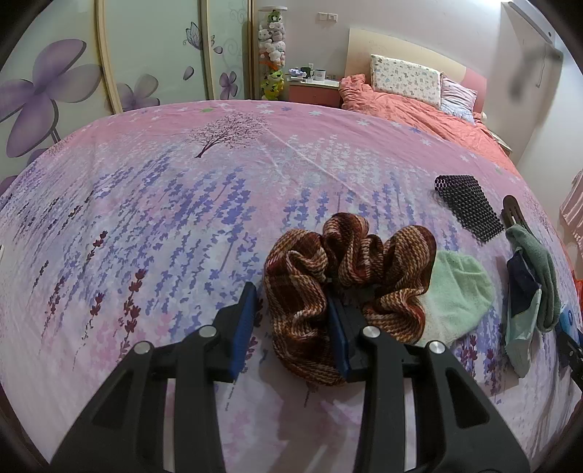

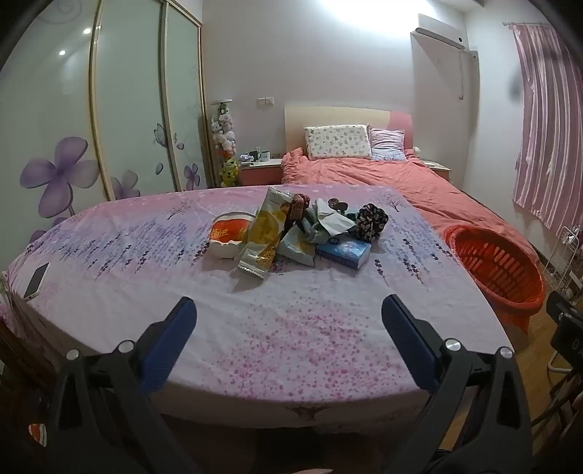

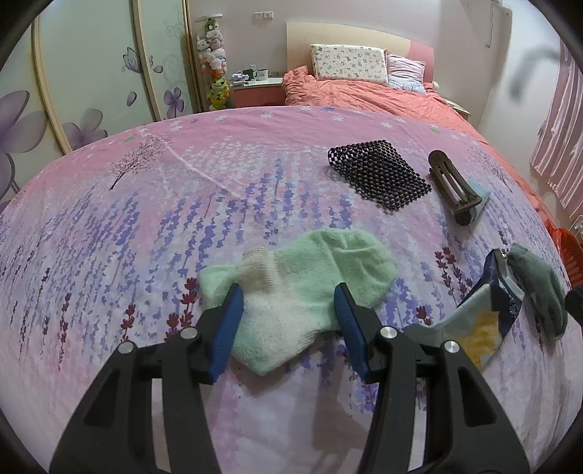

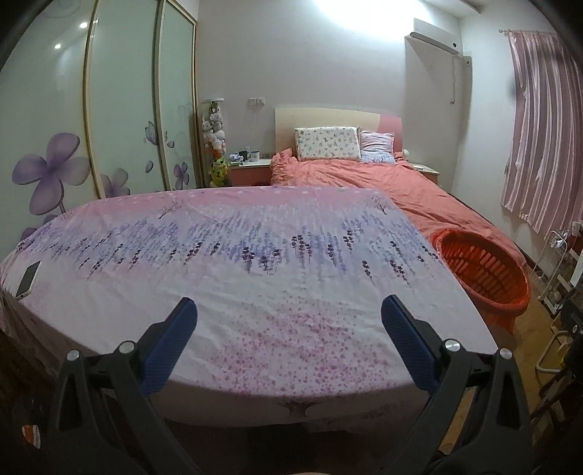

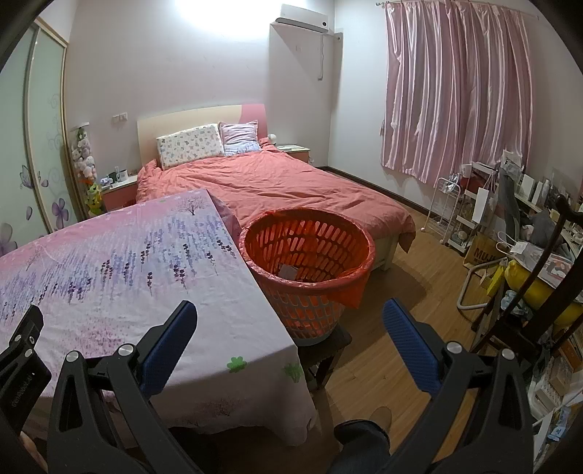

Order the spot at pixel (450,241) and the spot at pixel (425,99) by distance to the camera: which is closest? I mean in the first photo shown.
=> spot at pixel (450,241)
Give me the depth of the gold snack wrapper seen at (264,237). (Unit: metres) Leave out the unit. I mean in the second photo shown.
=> 0.341
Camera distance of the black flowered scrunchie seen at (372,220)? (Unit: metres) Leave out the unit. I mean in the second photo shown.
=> 0.368
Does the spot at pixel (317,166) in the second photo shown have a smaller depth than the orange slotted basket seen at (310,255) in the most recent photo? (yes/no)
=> No.
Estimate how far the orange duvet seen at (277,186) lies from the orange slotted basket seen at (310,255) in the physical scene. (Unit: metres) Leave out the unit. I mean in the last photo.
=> 0.911
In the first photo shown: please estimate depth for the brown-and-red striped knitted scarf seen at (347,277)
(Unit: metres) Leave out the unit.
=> 0.105
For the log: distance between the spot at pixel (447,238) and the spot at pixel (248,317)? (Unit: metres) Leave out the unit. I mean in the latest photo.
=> 2.026
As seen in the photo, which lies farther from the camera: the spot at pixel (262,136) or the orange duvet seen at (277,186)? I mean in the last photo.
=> spot at pixel (262,136)
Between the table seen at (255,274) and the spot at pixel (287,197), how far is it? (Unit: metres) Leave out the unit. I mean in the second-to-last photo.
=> 0.313
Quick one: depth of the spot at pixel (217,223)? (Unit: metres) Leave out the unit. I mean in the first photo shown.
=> 0.163
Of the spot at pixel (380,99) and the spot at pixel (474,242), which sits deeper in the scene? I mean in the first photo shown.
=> spot at pixel (380,99)
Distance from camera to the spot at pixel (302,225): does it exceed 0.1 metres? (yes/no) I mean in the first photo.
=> Yes.
